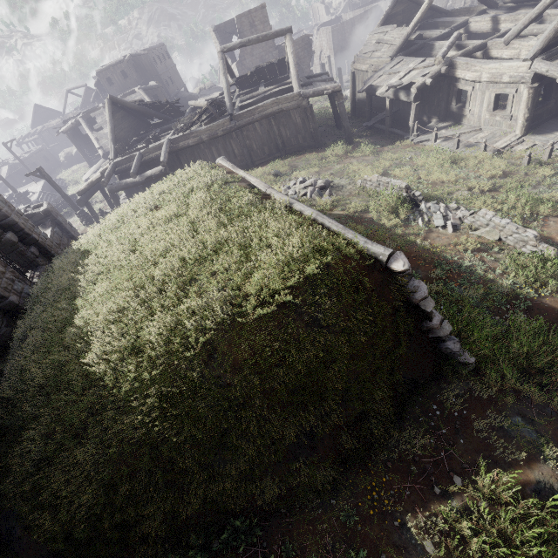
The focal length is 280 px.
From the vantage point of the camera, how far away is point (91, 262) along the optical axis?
6.43m

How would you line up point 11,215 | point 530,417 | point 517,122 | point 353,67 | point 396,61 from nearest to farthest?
point 530,417 < point 11,215 < point 517,122 < point 396,61 < point 353,67

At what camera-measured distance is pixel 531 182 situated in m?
11.3

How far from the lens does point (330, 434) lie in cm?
451

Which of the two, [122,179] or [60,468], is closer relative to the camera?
[60,468]

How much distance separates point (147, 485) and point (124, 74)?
50663 millimetres

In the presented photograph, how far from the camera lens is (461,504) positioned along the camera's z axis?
4.10 m

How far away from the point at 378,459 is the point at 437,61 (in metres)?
20.0

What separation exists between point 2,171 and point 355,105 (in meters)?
52.2

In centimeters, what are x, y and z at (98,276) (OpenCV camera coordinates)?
(-382, -5, 591)

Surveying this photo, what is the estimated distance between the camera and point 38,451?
4.00 m

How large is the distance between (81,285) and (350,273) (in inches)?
219

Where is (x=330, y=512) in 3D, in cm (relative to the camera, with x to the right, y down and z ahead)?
(77, 353, 422)

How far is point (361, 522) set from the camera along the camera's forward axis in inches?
161

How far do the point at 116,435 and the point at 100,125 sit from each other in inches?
1391

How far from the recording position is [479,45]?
620 inches

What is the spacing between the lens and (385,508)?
4.18 m

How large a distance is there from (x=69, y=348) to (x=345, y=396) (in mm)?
4763

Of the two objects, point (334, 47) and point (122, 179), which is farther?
point (334, 47)

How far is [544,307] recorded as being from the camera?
6.55m

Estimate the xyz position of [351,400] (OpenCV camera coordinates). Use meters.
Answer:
(1.19, 1.99, 4.57)

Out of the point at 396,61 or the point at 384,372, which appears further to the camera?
the point at 396,61

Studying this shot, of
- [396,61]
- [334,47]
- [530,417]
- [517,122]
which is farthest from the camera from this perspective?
[334,47]
